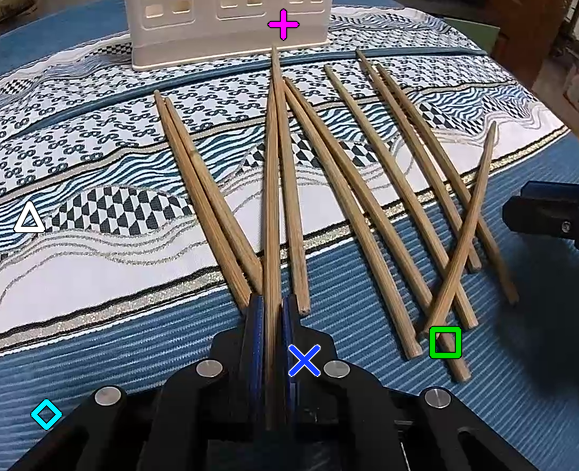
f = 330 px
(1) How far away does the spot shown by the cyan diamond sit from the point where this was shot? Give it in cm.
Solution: 9.6 cm from the camera.
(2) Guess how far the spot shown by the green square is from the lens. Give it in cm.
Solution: That's 13.4 cm.
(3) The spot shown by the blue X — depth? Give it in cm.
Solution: I'd estimate 8.4 cm.
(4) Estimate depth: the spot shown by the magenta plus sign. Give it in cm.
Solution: Estimated at 25.3 cm.
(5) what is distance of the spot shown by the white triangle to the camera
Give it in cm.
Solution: I'd estimate 14.7 cm.
